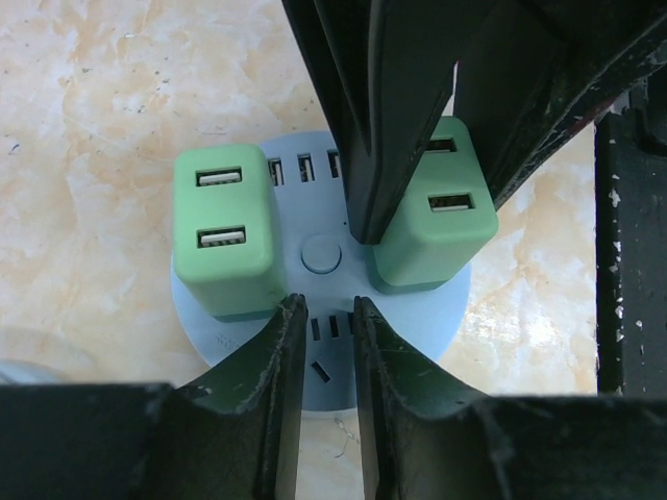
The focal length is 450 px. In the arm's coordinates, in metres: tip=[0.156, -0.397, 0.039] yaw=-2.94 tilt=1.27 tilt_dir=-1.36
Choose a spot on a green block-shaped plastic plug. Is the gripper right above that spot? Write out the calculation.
Green block-shaped plastic plug: at (228, 242)
Spot straight below the gripper: (329, 313)
Offset right in the picture ≈ -0.024 m
Offset up in the picture ≈ 0.007 m
Picture right, in the arm's axes = (cos(yaw), sin(yaw)) = (cos(-2.94), sin(-2.94)) = (-0.980, -0.200)
Picture up, in the arm's axes = (-sin(yaw), cos(yaw)) = (0.200, -0.980)
Move = offset right × picture right + offset up × picture up = -0.024 × (-0.980, -0.200) + 0.007 × (0.200, -0.980) = (0.025, -0.002) m
Goal = tip + move = (0.156, -0.397) + (0.025, -0.002) = (0.181, -0.399) m
Distance to move = √(0.025² + (-0.002)²) = 0.025 m
Lined up (within 0.02 m)? 0.025 ≥ 0.02, so no
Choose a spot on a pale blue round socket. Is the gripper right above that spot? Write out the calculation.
Pale blue round socket: at (320, 252)
Spot straight below the gripper: (329, 313)
Offset right in the picture ≈ -0.003 m
Offset up in the picture ≈ 0.022 m
Picture right, in the arm's axes = (cos(yaw), sin(yaw)) = (cos(-2.94), sin(-2.94)) = (-0.980, -0.200)
Picture up, in the arm's axes = (-sin(yaw), cos(yaw)) = (0.200, -0.980)
Move = offset right × picture right + offset up × picture up = -0.003 × (-0.980, -0.200) + 0.022 × (0.200, -0.980) = (0.007, -0.021) m
Goal = tip + move = (0.156, -0.397) + (0.007, -0.021) = (0.163, -0.418) m
Distance to move = √(0.007² + (-0.021)²) = 0.022 m
Lined up (within 0.02 m)? 0.022 ≥ 0.02, so no
